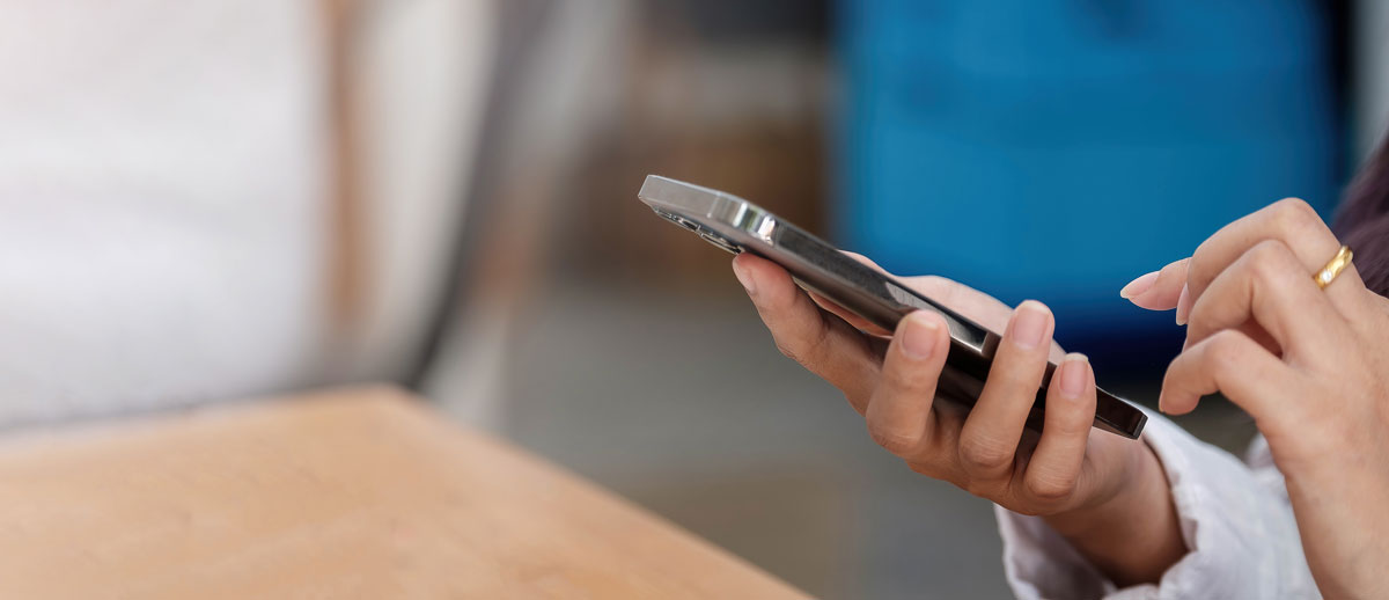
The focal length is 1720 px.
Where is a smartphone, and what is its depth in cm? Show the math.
Pixel: (859, 292)
Endpoints: (646, 180), (1133, 438)
Size in the image = √((1133 − 646)² + (438 − 180)²) = 551 px
Physical size ≈ 14.6 cm
Distance from the camera = focal length × physical size / size in the image = 1720 × 14.6 / 551 = 45.6 cm
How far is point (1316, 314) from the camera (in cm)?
45.0
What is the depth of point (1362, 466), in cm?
45.0
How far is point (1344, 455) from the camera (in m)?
0.449
